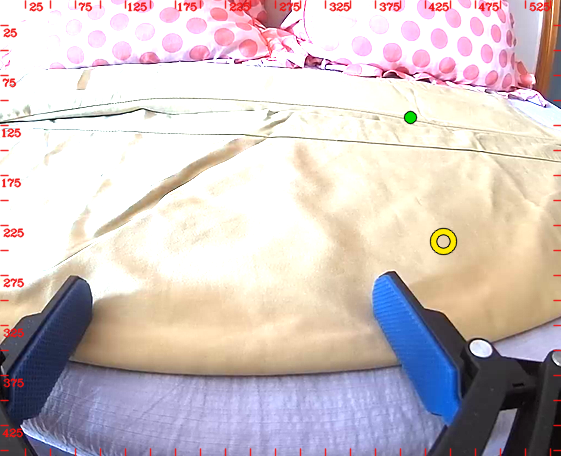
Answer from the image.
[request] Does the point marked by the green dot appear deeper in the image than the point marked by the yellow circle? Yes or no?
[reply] yes
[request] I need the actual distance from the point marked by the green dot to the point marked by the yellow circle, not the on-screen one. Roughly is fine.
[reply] About 0.16 metres apart.
